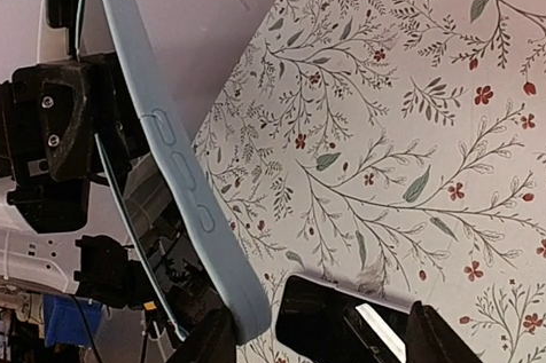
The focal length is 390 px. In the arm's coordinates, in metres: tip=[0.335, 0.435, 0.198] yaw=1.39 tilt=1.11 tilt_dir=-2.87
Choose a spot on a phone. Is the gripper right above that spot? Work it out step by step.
Phone: at (351, 332)
Spot straight below the gripper: (515, 305)
Error right in the image ≈ -0.132 m
Error up in the image ≈ -0.008 m
Image right, in the arm's axes = (cos(yaw), sin(yaw)) = (cos(1.39), sin(1.39)) = (0.180, 0.984)
Image up, in the arm's axes = (-sin(yaw), cos(yaw)) = (-0.984, 0.180)
Move = error right * image right + error up * image up = -0.132 * (0.180, 0.984) + (-0.008) * (-0.984, 0.180) = (-0.016, -0.131) m
Goal = tip + move = (0.335, 0.435) + (-0.016, -0.131) = (0.319, 0.304) m
Length of the move = sqrt((-0.016)^2 + (-0.131)^2) = 0.132 m
Lined up (within 0.02 m)? 0.132 >= 0.02, so no
